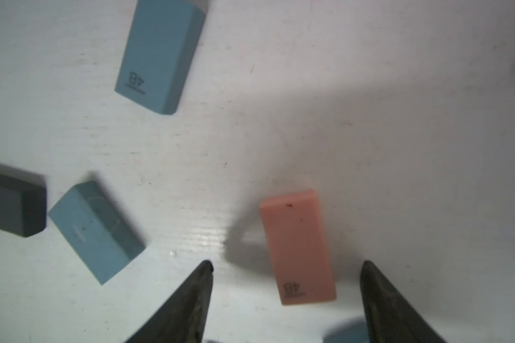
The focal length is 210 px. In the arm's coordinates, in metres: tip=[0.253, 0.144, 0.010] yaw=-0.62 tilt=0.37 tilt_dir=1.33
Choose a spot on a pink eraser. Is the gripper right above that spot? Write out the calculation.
Pink eraser: at (291, 217)
Spot straight below the gripper: (283, 273)
Gap right in the picture ~ 0.004 m
Gap up in the picture ~ 0.027 m
Picture right, in the arm's axes = (cos(yaw), sin(yaw)) = (cos(-0.62), sin(-0.62)) = (0.814, -0.581)
Picture up, in the arm's axes = (-sin(yaw), cos(yaw)) = (0.581, 0.814)
Move = gap right * picture right + gap up * picture up = 0.004 * (0.814, -0.581) + 0.027 * (0.581, 0.814) = (0.019, 0.020) m
New position = tip + move = (0.253, 0.144) + (0.019, 0.020) = (0.272, 0.164) m
Length of the move = sqrt(0.019**2 + 0.020**2) = 0.028 m
Lined up (within 0.02 m)? 0.028 >= 0.02, so no
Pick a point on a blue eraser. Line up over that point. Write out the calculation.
Blue eraser: at (167, 19)
Spot straight below the gripper: (283, 273)
Gap right in the picture ~ -0.045 m
Gap up in the picture ~ 0.101 m
Picture right, in the arm's axes = (cos(yaw), sin(yaw)) = (cos(-0.62), sin(-0.62)) = (0.814, -0.581)
Picture up, in the arm's axes = (-sin(yaw), cos(yaw)) = (0.581, 0.814)
Move = gap right * picture right + gap up * picture up = -0.045 * (0.814, -0.581) + 0.101 * (0.581, 0.814) = (0.022, 0.108) m
New position = tip + move = (0.253, 0.144) + (0.022, 0.108) = (0.275, 0.252) m
Length of the move = sqrt(0.022**2 + 0.108**2) = 0.110 m
Lined up before moving (within 0.02 m)? 0.110 >= 0.02, so no
